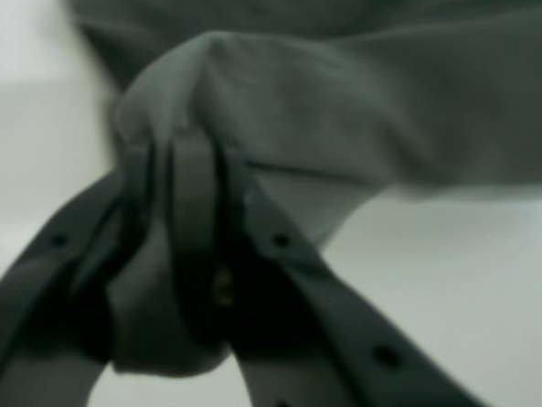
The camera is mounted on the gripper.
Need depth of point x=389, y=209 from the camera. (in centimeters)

27.7 cm.

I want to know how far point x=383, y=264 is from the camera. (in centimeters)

27.8 cm.

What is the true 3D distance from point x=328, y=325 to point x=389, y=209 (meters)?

0.213 m.

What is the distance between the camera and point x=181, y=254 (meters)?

0.093 m.

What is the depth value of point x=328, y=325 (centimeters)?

7.1 cm.

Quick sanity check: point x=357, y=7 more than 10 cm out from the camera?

Yep.

